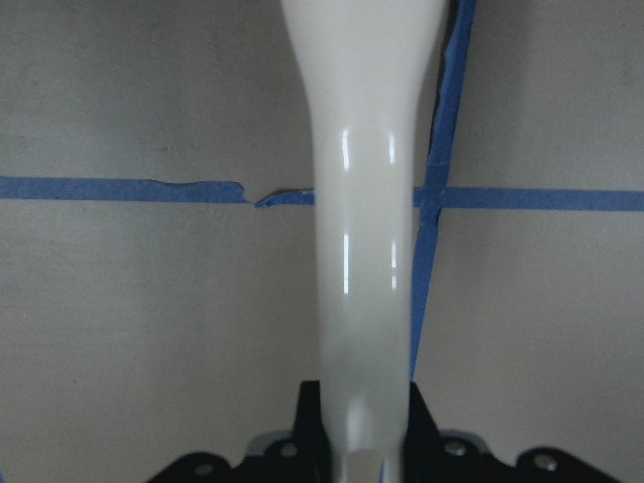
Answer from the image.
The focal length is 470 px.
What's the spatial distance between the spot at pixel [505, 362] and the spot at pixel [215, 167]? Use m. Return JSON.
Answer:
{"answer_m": 0.182}
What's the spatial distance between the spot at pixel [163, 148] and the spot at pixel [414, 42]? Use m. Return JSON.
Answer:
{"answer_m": 0.123}
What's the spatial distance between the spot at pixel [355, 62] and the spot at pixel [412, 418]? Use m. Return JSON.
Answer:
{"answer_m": 0.096}
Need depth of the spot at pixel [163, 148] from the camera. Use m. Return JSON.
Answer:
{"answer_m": 0.191}
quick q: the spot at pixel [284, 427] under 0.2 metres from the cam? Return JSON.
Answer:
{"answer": false}
